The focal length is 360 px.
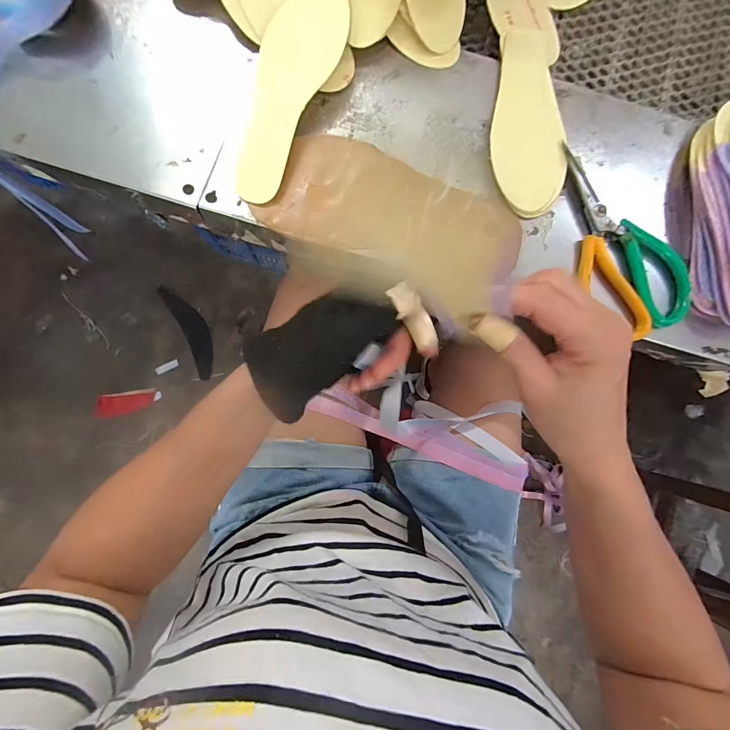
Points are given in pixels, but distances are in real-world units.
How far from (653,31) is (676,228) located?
242mm

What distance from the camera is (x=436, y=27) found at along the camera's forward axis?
338 mm

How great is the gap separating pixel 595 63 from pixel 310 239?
0.373m

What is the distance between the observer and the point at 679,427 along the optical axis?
44.20 inches

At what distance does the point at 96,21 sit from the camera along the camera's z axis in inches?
13.22

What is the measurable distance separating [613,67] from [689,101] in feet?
0.285

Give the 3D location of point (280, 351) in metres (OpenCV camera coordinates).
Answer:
(-0.051, -0.008, 0.214)

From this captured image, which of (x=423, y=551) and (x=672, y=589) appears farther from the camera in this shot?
(x=423, y=551)

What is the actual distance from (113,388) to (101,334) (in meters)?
0.157

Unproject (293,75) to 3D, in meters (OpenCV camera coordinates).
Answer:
(-0.064, -0.257, 0.315)

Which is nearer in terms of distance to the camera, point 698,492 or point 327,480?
point 327,480

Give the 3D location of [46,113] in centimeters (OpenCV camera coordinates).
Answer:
(-29.2, -23.0, 32.6)

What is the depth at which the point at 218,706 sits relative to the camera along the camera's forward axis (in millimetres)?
140

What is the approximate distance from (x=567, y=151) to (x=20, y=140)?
50.4 centimetres

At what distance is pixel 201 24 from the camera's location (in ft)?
1.144

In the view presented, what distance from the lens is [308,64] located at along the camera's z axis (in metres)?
0.314

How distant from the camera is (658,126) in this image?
0.356 metres

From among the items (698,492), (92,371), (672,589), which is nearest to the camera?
(672,589)

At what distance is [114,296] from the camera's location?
3.238 feet

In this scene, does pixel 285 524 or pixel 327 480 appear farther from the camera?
pixel 327 480

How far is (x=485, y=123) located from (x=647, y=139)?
16.6 centimetres

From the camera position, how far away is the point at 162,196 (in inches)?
12.94

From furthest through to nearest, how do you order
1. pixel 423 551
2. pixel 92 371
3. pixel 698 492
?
pixel 92 371
pixel 698 492
pixel 423 551
